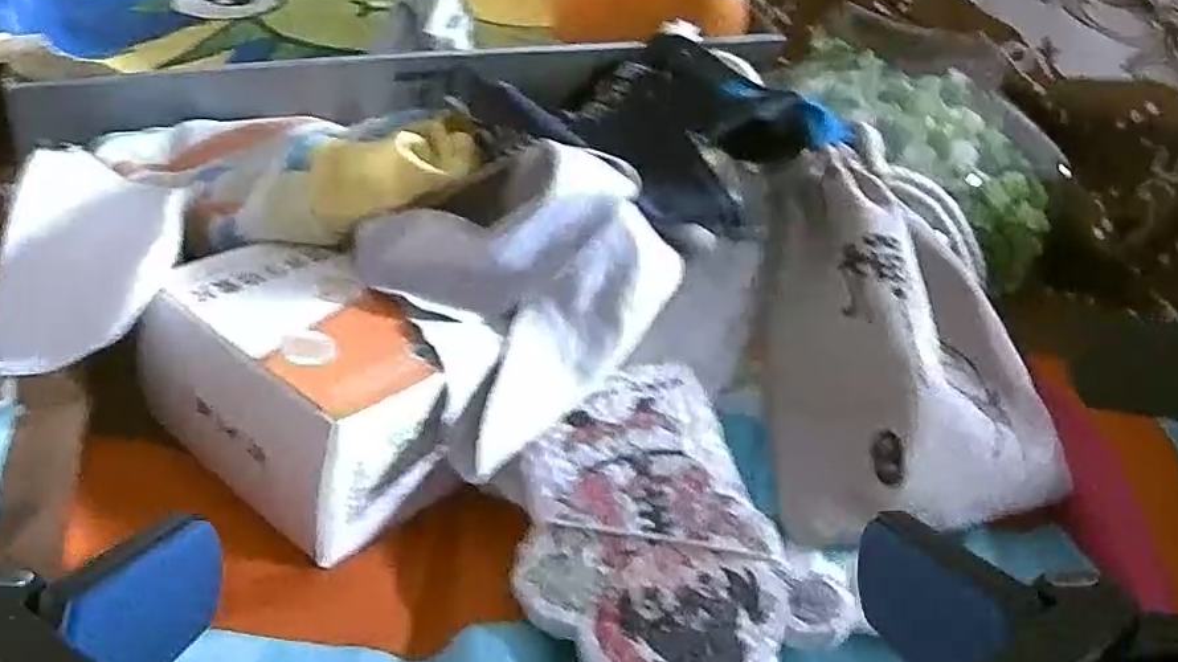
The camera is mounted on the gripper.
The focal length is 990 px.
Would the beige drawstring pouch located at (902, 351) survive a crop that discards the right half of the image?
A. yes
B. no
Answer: B
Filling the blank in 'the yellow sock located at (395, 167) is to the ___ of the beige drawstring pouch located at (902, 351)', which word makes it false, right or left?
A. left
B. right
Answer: B
